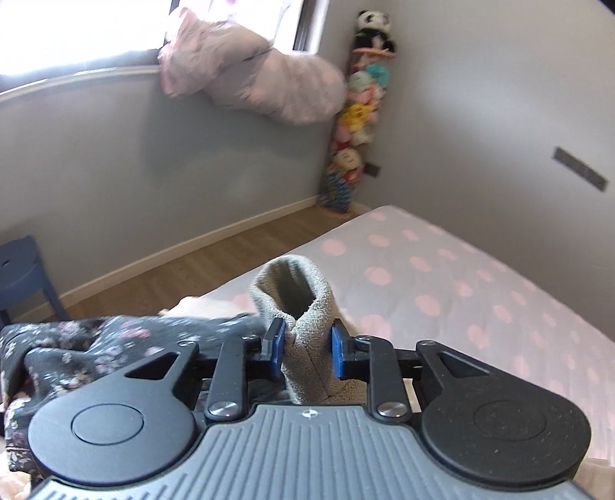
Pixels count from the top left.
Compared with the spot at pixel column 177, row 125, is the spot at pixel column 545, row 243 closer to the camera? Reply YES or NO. NO
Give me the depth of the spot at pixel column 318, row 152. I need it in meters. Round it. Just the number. 1.7
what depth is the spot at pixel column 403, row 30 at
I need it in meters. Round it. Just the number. 1.3
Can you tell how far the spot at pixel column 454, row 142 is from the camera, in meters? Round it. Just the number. 1.5
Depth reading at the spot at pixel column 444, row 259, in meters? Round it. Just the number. 0.8
